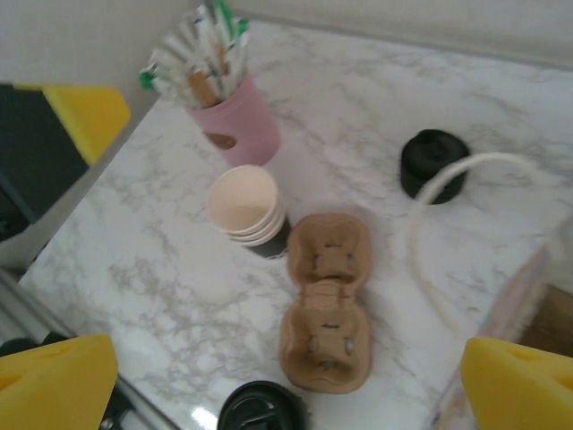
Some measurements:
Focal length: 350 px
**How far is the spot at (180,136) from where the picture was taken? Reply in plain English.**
683 mm from the camera.

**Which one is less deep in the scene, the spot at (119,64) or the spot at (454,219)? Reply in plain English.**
Closer: the spot at (454,219)

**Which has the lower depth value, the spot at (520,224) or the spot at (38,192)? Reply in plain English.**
It looks like the spot at (38,192) is nearer.

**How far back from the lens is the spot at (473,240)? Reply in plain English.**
About 457 mm.

